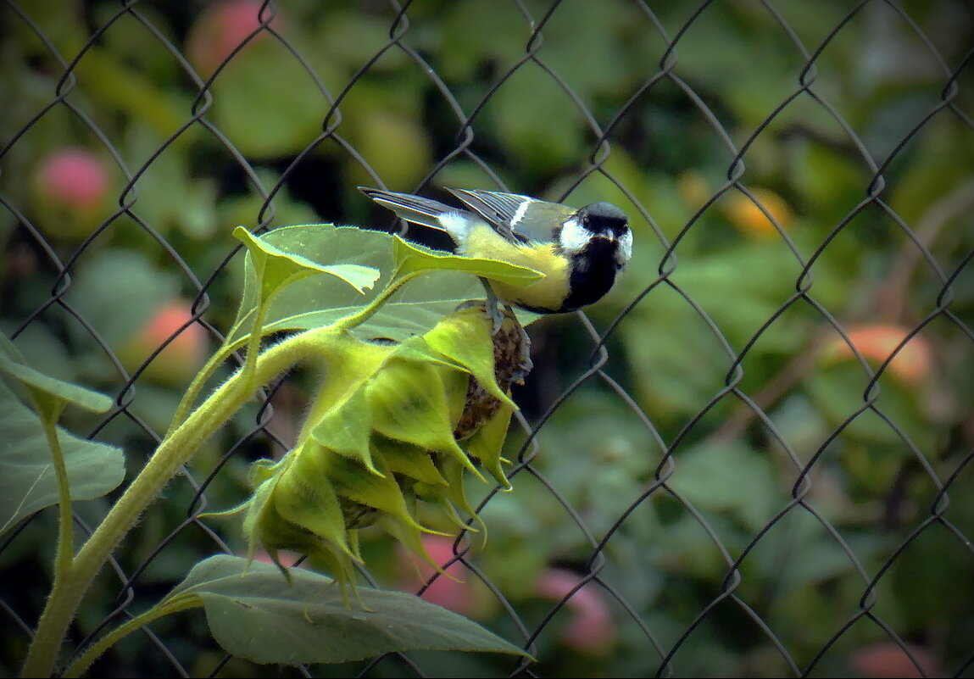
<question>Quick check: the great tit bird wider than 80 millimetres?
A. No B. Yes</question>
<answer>A</answer>
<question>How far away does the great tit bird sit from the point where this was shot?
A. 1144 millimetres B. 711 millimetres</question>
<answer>B</answer>
